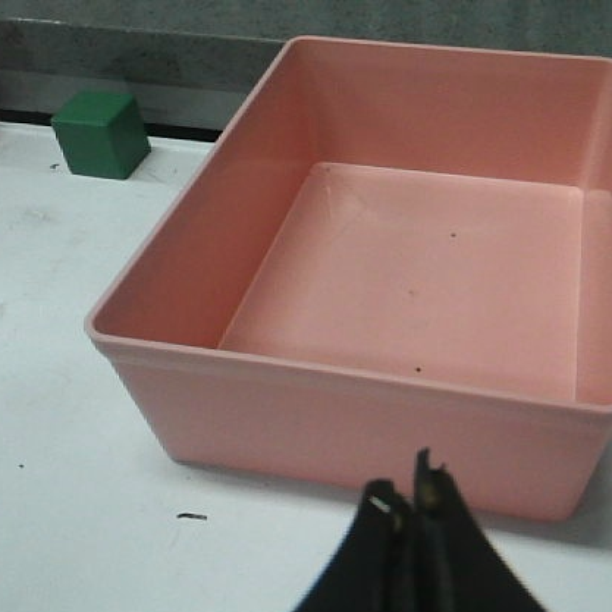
**Question:** Is the green cube located at (100, 128) too wide to fit between the fingers when they open to 3.7 centimeters? Answer yes or no.
**Answer:** yes

**Question:** State which way the green cube located at (100, 128) must move sideways for it to be horizontally centred in the photo.
**Answer:** right

